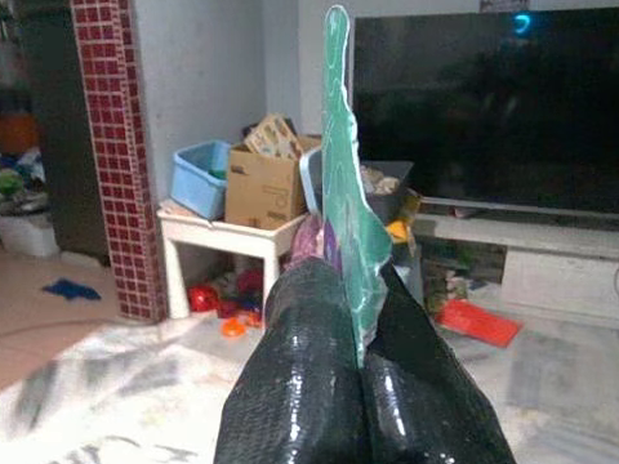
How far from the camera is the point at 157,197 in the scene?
1.751 m

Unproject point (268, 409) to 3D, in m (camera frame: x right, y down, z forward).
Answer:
(-0.005, 0.020, 0.058)

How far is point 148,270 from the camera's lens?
1736 millimetres

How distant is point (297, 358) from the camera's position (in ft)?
0.203

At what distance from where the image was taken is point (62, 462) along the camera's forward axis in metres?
1.190

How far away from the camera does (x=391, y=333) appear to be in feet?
0.219

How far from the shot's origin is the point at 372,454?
0.193 feet

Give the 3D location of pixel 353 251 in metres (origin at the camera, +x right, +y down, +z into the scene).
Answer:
(0.006, 0.003, 0.070)

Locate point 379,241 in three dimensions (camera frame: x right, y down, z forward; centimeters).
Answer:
(0.9, 0.1, 6.6)

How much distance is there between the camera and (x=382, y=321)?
0.069 meters

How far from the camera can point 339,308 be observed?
71mm

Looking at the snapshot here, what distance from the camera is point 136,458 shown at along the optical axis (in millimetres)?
1212
